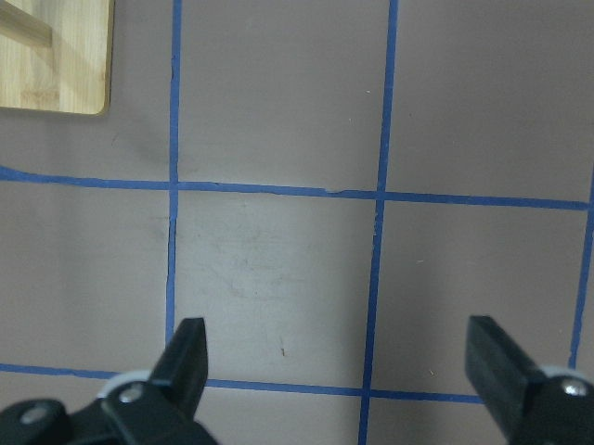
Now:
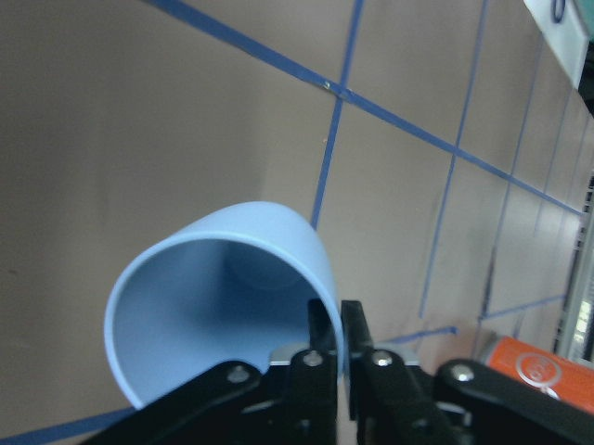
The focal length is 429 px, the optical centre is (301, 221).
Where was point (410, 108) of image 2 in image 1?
out of view
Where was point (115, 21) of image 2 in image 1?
out of view
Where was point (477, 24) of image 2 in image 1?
out of view
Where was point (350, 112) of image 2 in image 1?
out of view
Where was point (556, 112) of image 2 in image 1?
out of view
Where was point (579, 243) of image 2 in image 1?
out of view
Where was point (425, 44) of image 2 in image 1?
out of view
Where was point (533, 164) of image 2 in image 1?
out of view
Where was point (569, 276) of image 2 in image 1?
out of view
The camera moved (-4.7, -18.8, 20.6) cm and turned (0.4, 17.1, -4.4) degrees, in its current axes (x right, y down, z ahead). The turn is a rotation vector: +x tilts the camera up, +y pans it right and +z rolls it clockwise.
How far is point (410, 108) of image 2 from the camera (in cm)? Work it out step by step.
In image 1: out of view, so can't triangulate
Depth ≈ 43.6 cm
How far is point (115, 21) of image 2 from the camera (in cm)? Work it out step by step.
In image 1: out of view, so can't triangulate
Depth ≈ 24.8 cm
